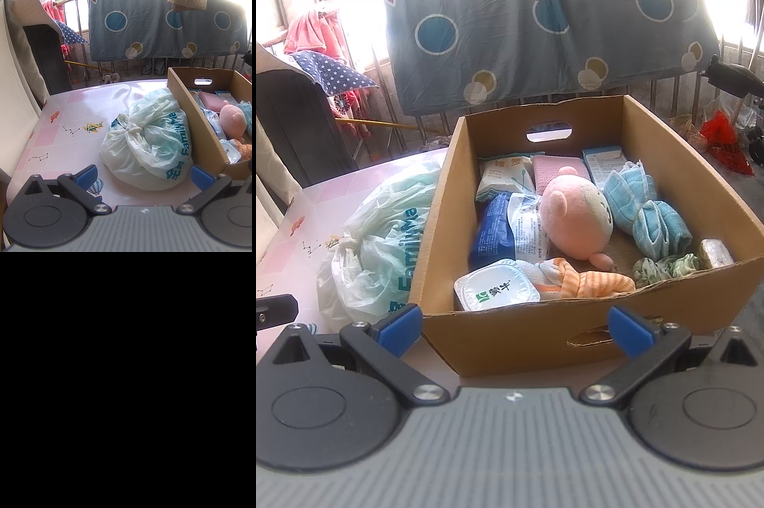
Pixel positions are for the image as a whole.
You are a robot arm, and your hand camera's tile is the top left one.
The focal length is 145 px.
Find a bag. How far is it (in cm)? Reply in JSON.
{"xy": [149, 139], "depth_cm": 28.9}
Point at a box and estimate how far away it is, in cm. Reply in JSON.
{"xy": [203, 139], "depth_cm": 26.8}
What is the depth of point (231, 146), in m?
0.308
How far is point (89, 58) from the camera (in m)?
1.384
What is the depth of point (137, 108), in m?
0.325
